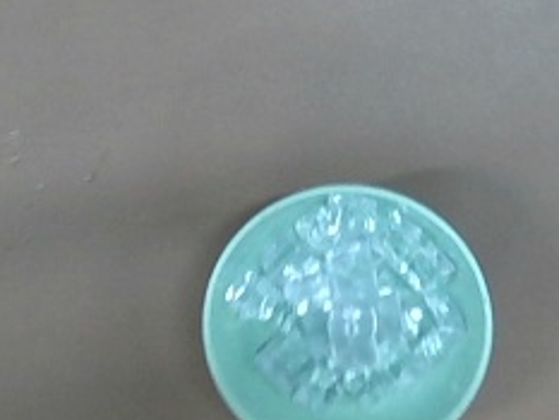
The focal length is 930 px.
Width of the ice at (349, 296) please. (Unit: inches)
about 4.2 in

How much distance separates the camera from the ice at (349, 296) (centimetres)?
about 45.6 cm

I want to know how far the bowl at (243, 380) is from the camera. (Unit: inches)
about 17.9 in

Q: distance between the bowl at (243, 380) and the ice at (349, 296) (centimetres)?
about 6.6 cm

